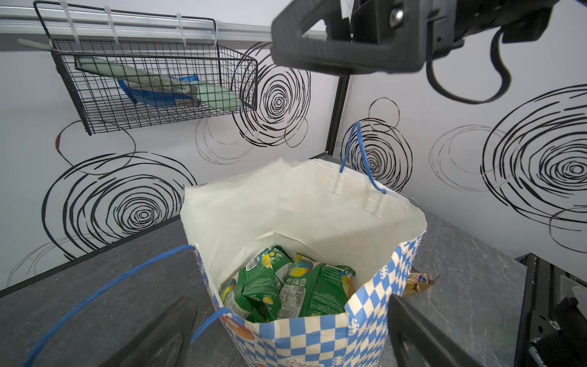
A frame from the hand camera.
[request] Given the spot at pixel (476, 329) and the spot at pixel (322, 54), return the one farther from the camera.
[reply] spot at pixel (476, 329)
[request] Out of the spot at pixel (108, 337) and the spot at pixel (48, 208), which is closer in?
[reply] spot at pixel (108, 337)
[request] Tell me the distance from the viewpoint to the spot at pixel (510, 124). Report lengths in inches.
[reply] 20.9
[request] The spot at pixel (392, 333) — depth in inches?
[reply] 3.5
